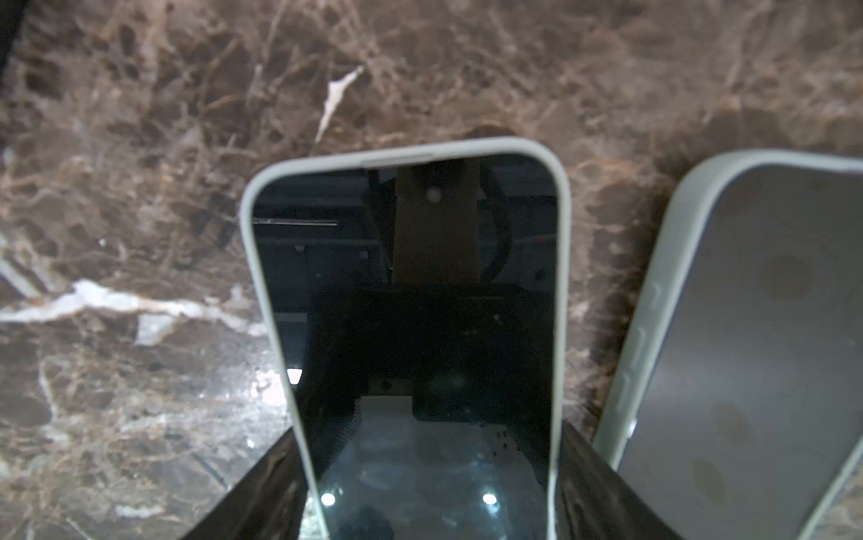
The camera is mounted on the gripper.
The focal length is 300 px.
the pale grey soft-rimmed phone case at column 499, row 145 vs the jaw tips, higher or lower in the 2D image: Higher.
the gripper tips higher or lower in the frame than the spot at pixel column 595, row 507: Higher.
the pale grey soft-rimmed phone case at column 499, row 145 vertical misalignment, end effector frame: Up: 0.08m.
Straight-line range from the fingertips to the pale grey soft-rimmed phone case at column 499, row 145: 0.08m.
